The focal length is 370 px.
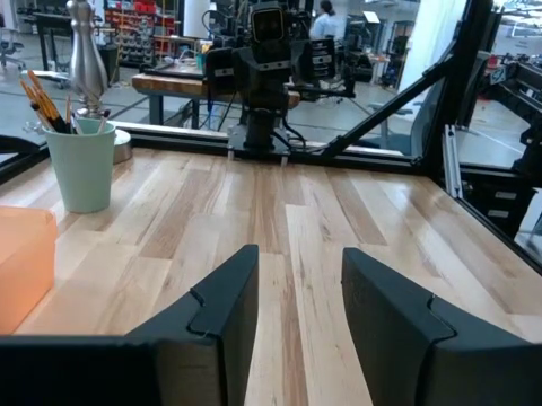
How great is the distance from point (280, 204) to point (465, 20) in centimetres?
48.2

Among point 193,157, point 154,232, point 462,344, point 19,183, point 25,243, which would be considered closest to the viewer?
point 462,344

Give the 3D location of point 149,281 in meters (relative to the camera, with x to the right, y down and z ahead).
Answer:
(-0.123, 0.079, 0.368)

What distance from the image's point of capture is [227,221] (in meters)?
0.503

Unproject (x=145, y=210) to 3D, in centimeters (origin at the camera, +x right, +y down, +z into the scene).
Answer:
(-17.5, 1.0, 50.9)

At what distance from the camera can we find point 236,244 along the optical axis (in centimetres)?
45.2

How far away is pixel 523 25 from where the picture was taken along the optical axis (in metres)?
3.166

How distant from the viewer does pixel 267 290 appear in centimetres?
37.6

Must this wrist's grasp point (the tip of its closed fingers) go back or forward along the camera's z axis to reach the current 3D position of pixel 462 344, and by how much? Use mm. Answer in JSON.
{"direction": "back", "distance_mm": 54}

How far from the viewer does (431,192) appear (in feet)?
2.285

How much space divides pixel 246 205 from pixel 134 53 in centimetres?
392.0

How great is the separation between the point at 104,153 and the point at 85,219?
3.47 inches

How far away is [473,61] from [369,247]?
462mm

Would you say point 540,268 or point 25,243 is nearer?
point 25,243

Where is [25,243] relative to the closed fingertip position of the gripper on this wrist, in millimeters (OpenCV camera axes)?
(-205, 11, 179)

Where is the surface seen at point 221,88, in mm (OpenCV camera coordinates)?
(-73, -170, 546)

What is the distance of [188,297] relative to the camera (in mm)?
73

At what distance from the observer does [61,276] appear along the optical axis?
360mm

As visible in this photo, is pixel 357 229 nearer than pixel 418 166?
Yes

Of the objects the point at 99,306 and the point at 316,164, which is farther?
the point at 316,164

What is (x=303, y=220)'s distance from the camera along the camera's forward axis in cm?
53.2

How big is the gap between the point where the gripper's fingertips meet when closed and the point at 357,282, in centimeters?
2.0

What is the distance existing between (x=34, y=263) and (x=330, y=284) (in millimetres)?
281

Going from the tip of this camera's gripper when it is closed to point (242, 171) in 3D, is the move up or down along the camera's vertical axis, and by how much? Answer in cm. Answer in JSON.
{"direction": "up", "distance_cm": 7.9}

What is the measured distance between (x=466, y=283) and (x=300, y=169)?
387mm

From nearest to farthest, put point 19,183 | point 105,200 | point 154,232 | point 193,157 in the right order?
point 154,232
point 105,200
point 19,183
point 193,157

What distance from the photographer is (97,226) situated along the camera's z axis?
1.496 feet
